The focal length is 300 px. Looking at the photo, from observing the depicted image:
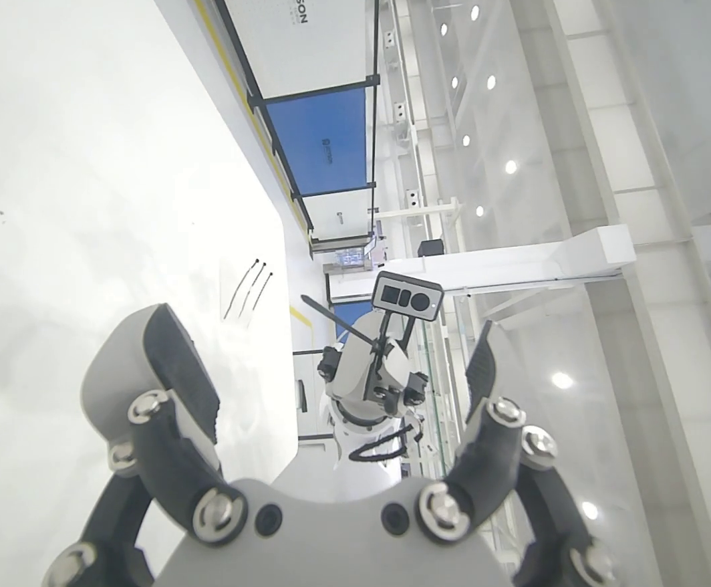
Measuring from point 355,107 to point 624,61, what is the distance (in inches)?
130.16

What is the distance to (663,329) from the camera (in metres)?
2.796

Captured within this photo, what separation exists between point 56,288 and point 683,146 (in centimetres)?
441.3

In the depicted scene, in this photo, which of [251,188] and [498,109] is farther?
[498,109]

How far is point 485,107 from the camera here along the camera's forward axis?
4.769 m

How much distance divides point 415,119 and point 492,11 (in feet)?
5.278

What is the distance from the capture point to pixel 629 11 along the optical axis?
10.863ft

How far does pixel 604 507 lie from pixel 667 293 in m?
2.301

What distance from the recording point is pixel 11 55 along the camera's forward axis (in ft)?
0.497

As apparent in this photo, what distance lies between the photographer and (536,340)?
4.094 meters

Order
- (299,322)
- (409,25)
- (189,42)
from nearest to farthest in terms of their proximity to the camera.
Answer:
(189,42), (299,322), (409,25)

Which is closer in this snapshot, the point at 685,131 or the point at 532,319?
the point at 685,131

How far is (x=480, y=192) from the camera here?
492.9cm

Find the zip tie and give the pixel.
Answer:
[336, 319]

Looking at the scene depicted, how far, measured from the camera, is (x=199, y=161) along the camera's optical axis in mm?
352

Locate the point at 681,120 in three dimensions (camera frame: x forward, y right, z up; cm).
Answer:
(298.7, 293.4, 158.4)

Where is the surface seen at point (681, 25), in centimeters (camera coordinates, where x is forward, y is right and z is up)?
(294.6, 288.9, 241.7)

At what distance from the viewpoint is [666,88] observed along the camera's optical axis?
307.0cm
